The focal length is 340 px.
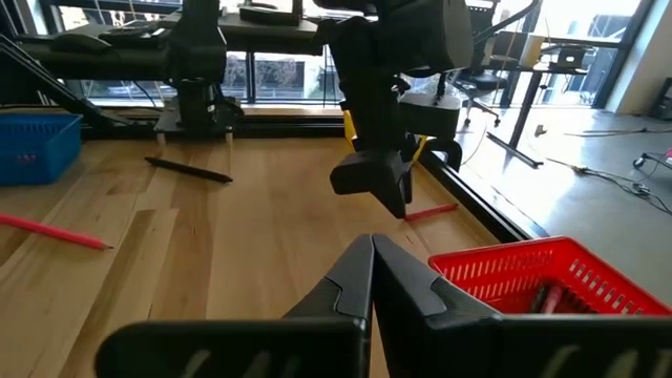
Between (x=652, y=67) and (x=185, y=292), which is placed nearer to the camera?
(x=185, y=292)

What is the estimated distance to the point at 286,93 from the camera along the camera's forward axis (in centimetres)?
349.1

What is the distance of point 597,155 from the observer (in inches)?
122.19

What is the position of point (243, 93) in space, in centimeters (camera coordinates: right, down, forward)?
(-102.4, -97.8, 349.2)

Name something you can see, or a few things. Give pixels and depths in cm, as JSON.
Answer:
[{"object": "red bin", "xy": [525, 275], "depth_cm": 31.0}]

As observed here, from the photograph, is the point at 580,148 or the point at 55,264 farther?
the point at 580,148

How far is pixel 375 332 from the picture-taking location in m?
0.273

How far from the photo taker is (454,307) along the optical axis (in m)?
0.061

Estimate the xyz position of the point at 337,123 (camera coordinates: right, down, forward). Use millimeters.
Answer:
(-10, -130, 672)

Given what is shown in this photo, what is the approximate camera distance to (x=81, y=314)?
26.3cm

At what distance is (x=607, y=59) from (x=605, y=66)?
8.8 cm

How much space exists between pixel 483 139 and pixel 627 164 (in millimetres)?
1226

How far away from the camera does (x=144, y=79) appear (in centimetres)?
83.0

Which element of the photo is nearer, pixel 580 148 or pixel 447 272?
pixel 447 272

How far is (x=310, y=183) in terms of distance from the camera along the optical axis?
1.574ft

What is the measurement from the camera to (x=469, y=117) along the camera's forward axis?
3.484m

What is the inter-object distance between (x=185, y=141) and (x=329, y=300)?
573 millimetres

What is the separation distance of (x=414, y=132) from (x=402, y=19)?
11.5cm
